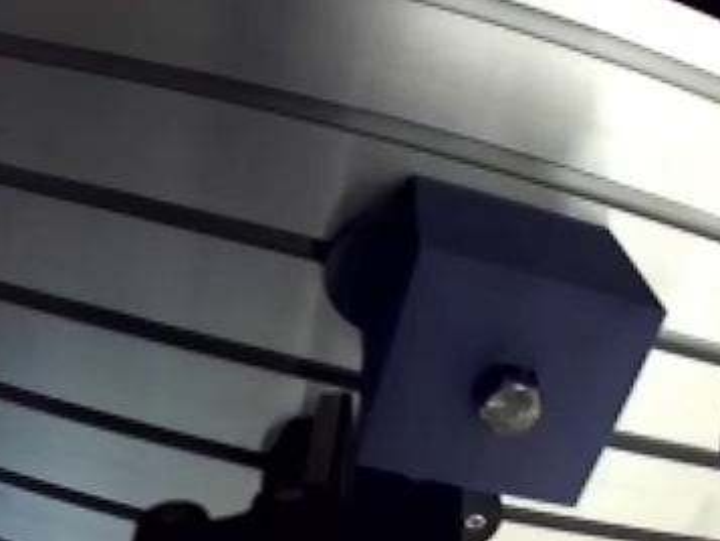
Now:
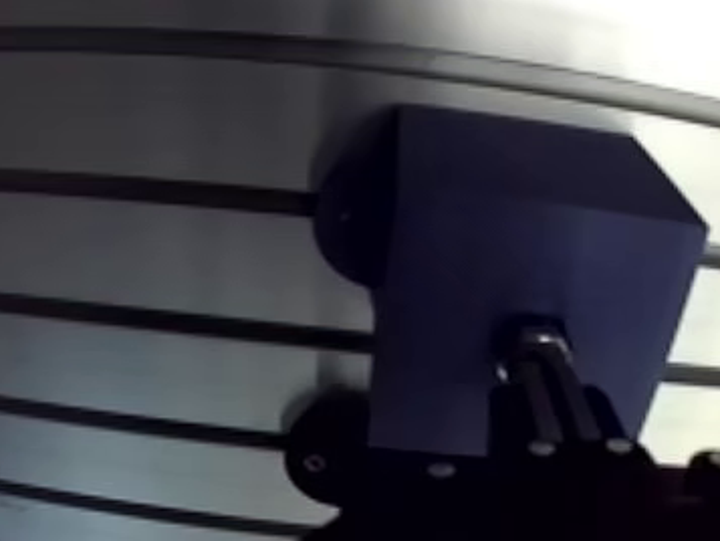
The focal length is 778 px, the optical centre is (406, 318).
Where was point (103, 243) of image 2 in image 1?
[129, 257]
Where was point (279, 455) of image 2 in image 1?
[258, 472]
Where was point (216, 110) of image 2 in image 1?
[253, 155]
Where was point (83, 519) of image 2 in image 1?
[58, 511]
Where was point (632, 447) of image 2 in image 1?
on the gripper
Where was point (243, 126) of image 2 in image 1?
[274, 173]
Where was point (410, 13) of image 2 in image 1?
[434, 98]
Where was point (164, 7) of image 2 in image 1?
[222, 57]
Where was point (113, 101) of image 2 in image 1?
[162, 133]
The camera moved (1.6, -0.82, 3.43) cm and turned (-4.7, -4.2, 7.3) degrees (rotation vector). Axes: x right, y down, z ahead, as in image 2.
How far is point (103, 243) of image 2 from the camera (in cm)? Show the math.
In image 1: (129, 257)
Lens distortion: too large to triangulate
Depth by eye ≈ 25.1 cm
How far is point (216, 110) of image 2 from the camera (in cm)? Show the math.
In image 1: (253, 155)
Lens distortion: too large to triangulate
Depth by eye ≈ 22.8 cm
